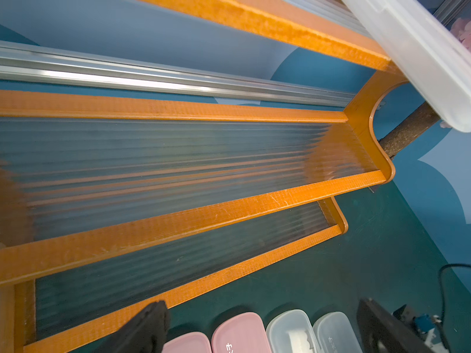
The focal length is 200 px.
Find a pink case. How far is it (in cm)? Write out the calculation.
Location: (240, 336)
Edge pixels: (214, 332), (265, 332)
Apparent size = 265 − 214 = 51 px
True size ≈ 7.2 cm
Distance from the camera = focal length × true size / apparent size = 200 × 7.2 / 51 = 28.2 cm
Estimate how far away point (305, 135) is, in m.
0.30
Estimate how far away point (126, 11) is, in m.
0.28
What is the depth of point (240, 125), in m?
0.25
